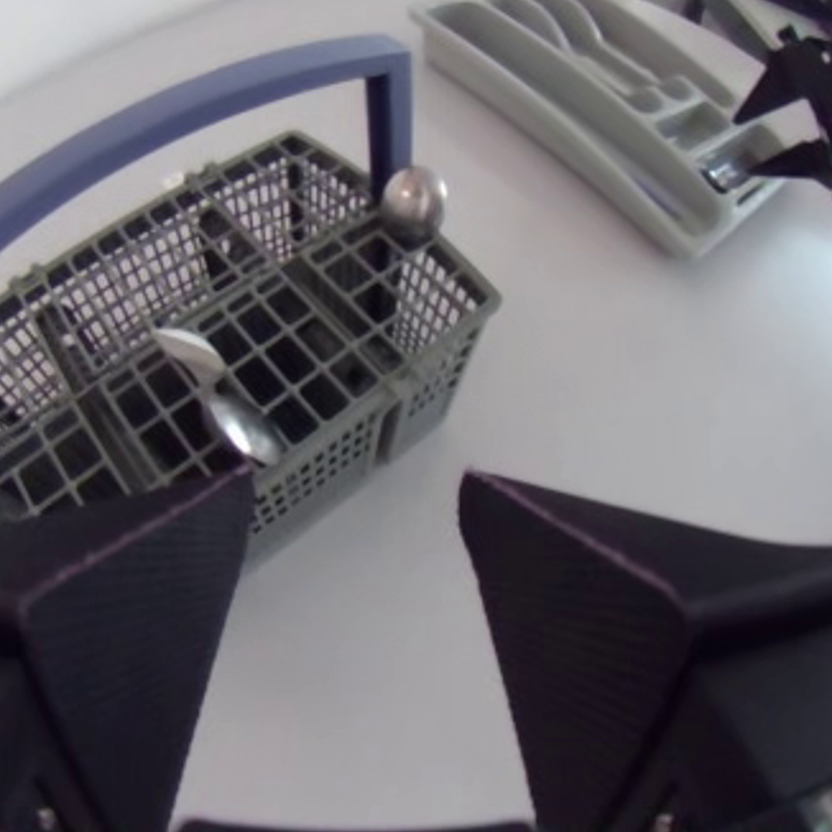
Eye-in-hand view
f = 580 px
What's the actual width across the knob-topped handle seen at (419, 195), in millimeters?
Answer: 28
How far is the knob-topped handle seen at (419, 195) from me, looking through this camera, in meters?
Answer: 0.236
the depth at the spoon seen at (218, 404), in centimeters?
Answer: 18.4
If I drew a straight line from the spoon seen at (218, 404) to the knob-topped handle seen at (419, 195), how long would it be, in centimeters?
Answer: 12.1
